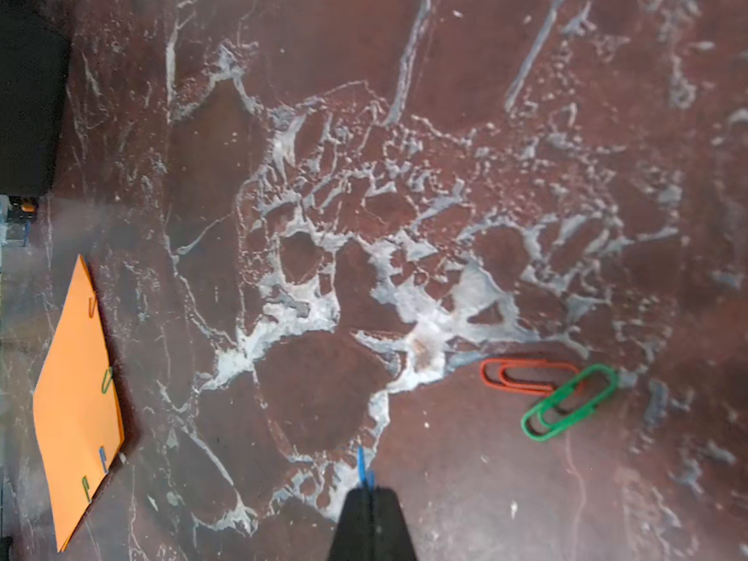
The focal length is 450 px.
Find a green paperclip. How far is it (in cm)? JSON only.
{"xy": [560, 394], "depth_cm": 11.5}
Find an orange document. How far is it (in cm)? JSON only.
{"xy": [76, 400], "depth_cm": 36.1}
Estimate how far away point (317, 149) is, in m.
0.176
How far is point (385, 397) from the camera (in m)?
0.153
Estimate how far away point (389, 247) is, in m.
0.153
